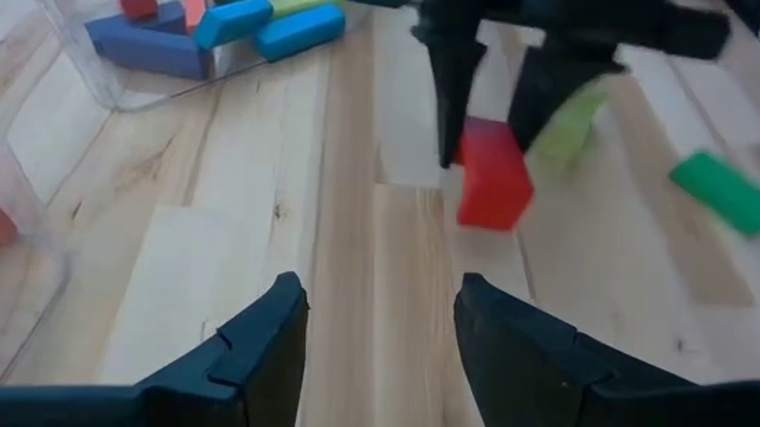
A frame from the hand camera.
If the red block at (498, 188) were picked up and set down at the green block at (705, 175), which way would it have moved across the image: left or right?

right

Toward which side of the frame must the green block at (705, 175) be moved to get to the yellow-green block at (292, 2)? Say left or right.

left

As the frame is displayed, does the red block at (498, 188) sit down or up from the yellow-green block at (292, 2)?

down

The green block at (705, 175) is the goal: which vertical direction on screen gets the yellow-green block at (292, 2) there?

down

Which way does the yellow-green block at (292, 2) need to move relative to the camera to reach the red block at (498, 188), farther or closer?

closer

